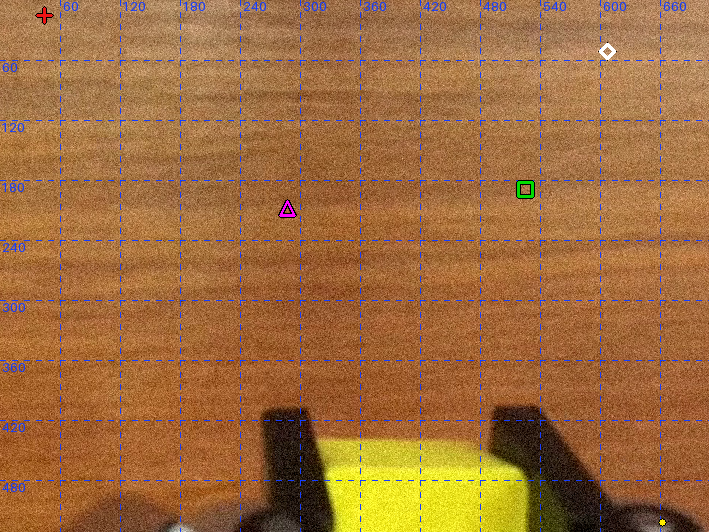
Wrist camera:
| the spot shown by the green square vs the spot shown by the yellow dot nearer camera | The spot shown by the yellow dot |
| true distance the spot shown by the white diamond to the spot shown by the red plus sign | 0.114 m |
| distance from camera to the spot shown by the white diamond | 0.230 m |
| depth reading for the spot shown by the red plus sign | 0.216 m |
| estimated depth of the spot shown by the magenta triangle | 0.220 m |
